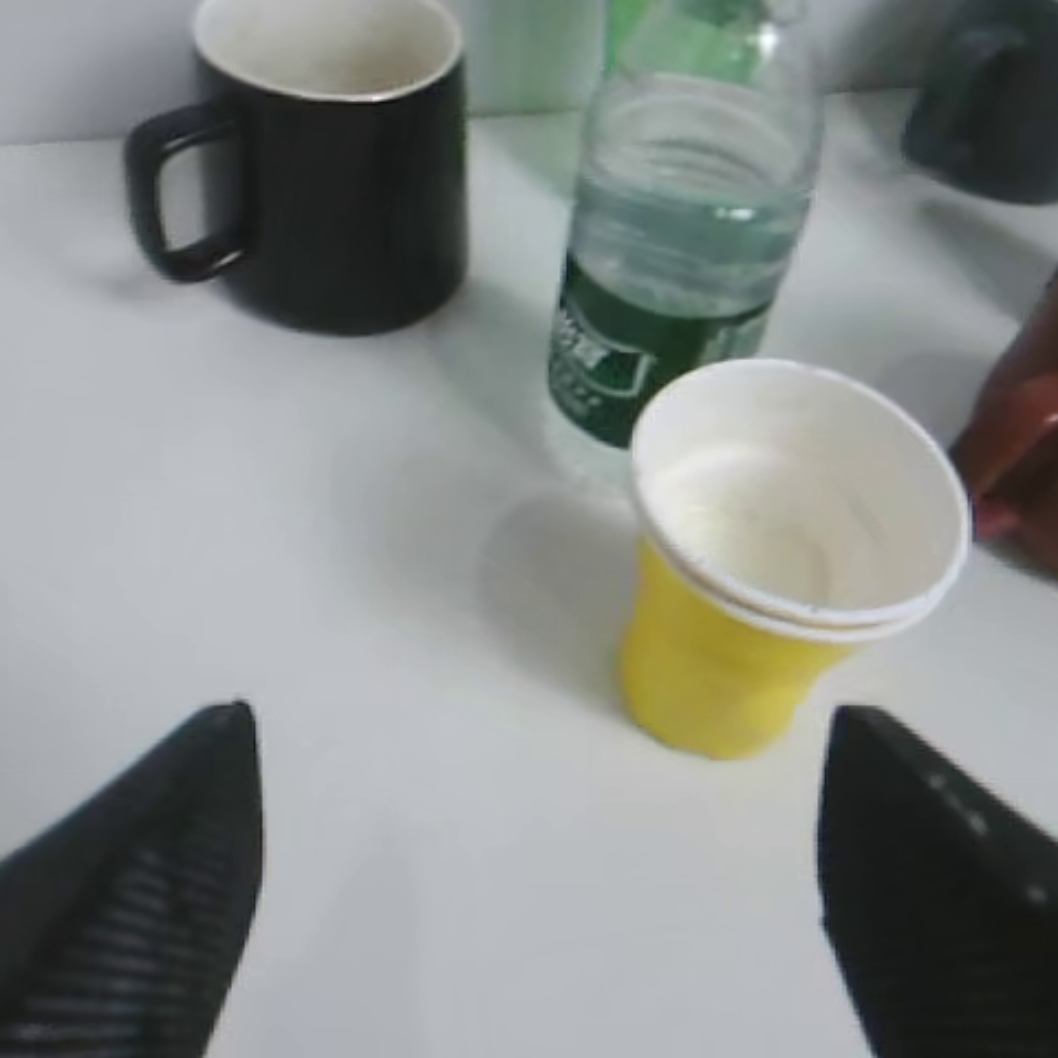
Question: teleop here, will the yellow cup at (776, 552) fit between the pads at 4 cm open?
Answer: no

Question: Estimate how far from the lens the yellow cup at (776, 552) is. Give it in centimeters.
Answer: 26.0

